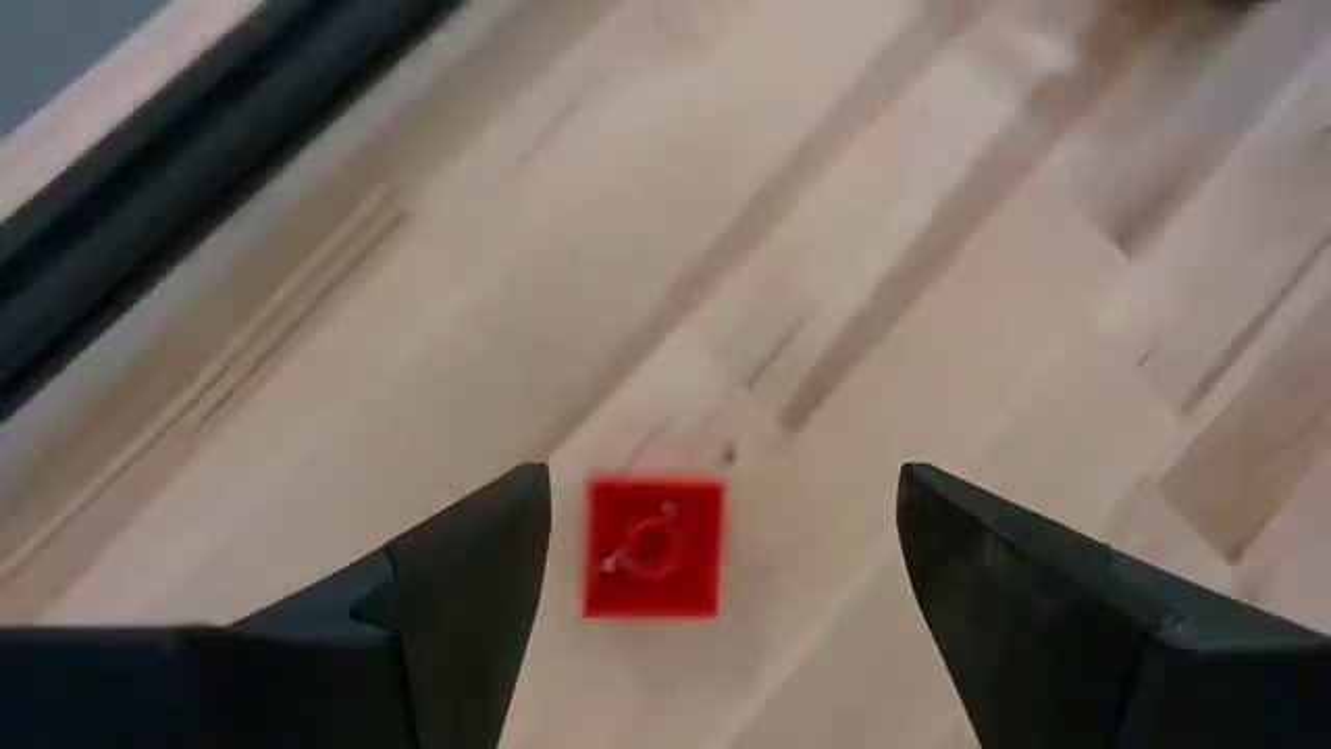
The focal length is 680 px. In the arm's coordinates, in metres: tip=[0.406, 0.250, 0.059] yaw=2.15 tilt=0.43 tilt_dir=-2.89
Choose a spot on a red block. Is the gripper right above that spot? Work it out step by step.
Red block: at (656, 546)
Where the gripper would land: (674, 468)
Offset right in the image: about -0.005 m
Offset up in the image: about -0.021 m
Image right, in the arm's axes = (cos(yaw), sin(yaw)) = (cos(2.15), sin(2.15)) = (-0.547, 0.837)
Image up, in the arm's axes = (-sin(yaw), cos(yaw)) = (-0.837, -0.547)
Move = offset right * image right + offset up * image up = -0.005 * (-0.547, 0.837) + (-0.021) * (-0.837, -0.547) = (0.020, 0.007) m
Goal = tip + move = (0.406, 0.250) + (0.020, 0.007) = (0.426, 0.257) m
Distance to move = sqrt(0.020^2 + 0.007^2) = 0.021 m
Lined up (within 0.02 m)? 0.021 >= 0.02, so no
